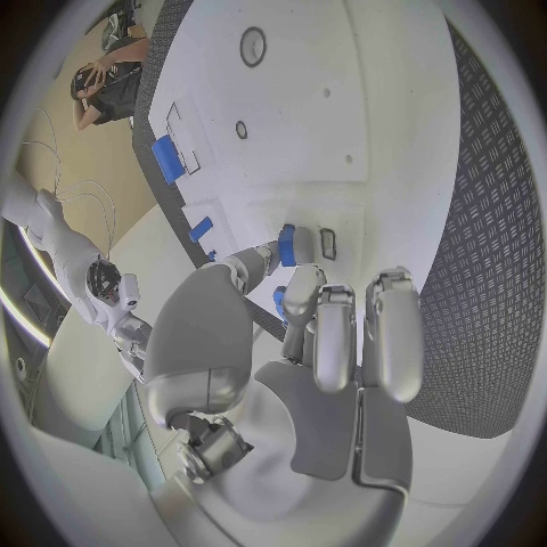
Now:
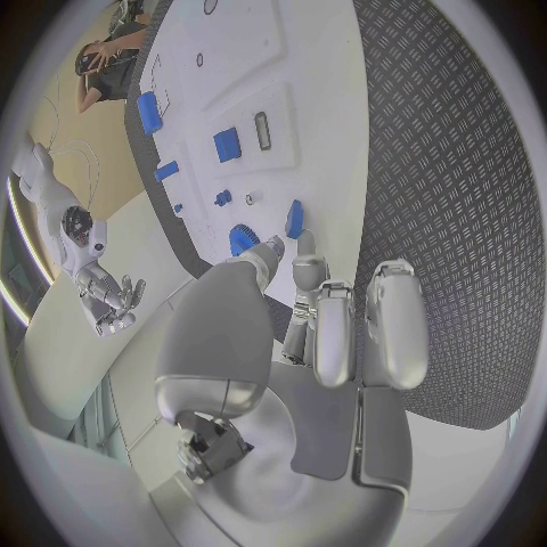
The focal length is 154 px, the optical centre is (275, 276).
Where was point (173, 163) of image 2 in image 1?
[206, 219]
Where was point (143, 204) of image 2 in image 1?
[158, 217]
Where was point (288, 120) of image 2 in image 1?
[361, 247]
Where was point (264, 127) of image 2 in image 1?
[333, 242]
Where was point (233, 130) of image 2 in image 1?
[293, 229]
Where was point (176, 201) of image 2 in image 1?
[207, 245]
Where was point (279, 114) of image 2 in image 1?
[352, 238]
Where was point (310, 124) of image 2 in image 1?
[380, 253]
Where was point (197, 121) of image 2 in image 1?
[238, 190]
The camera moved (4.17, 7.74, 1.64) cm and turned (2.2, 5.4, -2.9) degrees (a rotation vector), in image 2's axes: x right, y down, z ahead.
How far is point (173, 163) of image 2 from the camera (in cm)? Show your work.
In image 1: (206, 219)
Lens distortion: too large to triangulate
Depth by eye ≈ 18.6 cm
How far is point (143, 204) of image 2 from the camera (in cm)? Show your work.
In image 1: (158, 217)
Lens distortion: too large to triangulate
Depth by eye ≈ 107.7 cm
